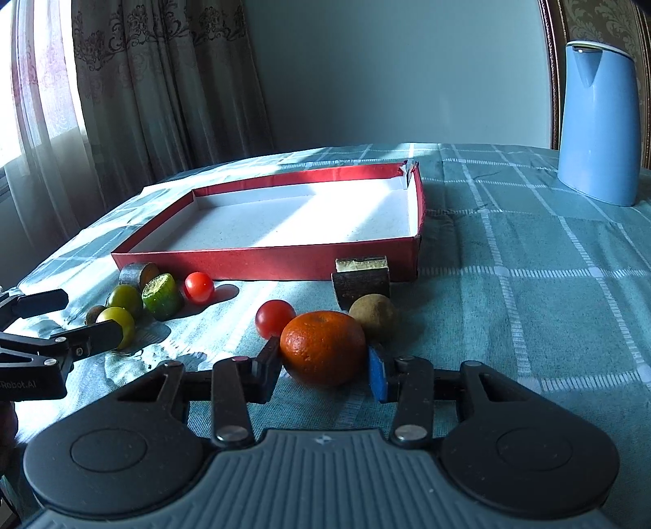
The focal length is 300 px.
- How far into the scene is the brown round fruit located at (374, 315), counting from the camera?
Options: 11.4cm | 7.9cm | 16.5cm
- 16.5cm
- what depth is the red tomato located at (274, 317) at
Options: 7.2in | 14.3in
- 7.2in
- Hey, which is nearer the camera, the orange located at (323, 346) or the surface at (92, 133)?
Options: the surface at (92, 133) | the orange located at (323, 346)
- the orange located at (323, 346)
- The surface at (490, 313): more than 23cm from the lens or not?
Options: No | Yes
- No
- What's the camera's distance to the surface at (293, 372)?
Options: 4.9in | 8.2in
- 4.9in
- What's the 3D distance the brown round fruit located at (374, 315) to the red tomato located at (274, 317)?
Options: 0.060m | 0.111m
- 0.060m
